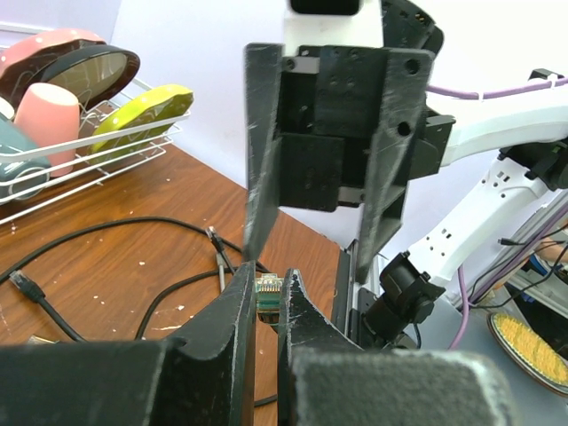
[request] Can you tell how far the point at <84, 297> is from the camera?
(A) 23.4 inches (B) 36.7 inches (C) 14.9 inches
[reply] (C)
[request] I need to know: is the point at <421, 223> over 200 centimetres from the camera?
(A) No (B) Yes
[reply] (A)
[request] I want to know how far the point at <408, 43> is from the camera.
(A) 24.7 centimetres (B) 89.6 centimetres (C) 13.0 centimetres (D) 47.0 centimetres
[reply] (A)
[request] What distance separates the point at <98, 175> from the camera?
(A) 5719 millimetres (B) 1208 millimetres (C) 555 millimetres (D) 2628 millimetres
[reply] (C)
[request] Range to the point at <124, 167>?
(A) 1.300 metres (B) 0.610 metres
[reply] (B)
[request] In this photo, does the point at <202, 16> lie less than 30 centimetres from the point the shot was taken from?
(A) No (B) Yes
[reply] (A)
